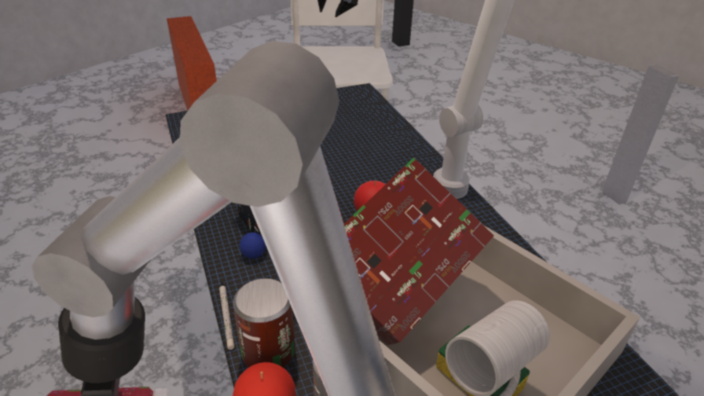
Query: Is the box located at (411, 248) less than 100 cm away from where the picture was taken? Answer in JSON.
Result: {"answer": true}
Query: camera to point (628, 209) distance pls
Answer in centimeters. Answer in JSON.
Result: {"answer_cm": 230.9}
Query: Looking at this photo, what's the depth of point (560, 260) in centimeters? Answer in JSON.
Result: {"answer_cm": 204.0}
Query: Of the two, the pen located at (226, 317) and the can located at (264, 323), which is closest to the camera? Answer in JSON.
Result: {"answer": "can"}
